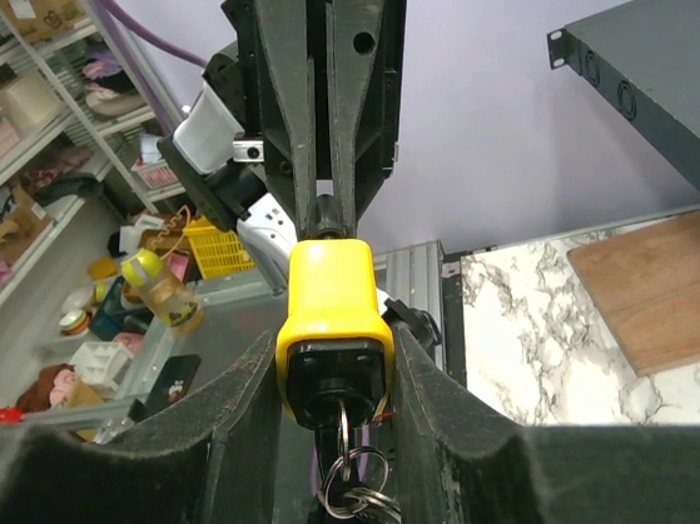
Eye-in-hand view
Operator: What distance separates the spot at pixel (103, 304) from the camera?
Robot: 229.3 cm
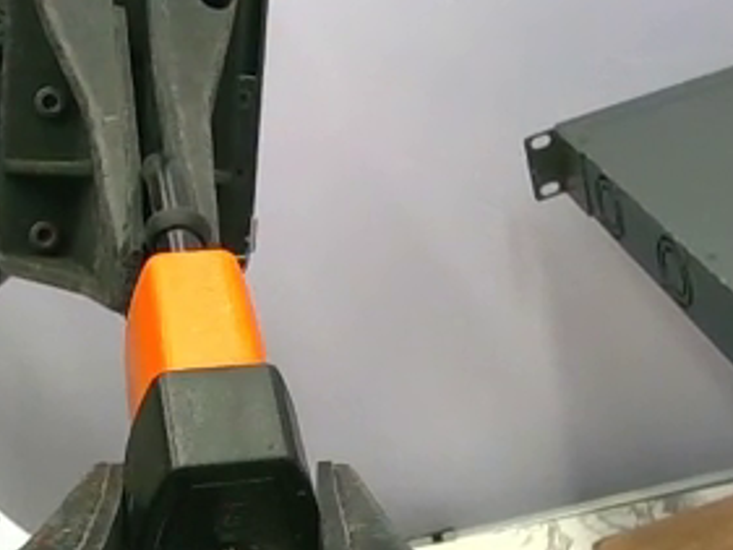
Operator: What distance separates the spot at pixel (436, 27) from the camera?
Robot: 66.1 cm
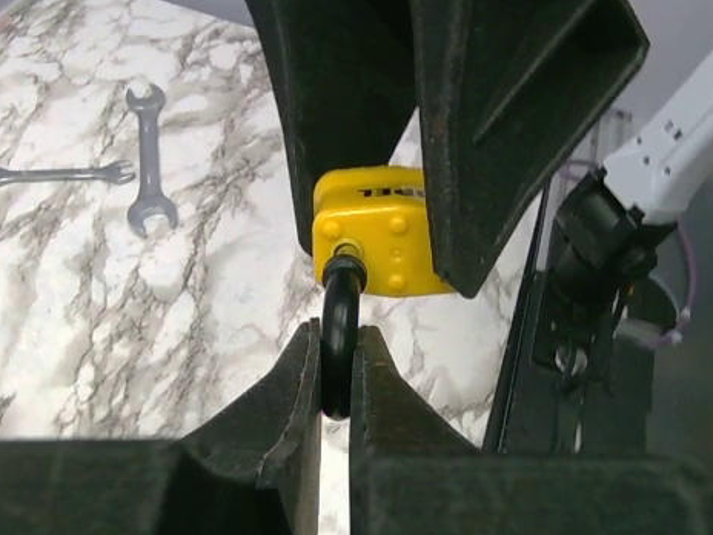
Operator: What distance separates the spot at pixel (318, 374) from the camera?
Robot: 11.0 cm
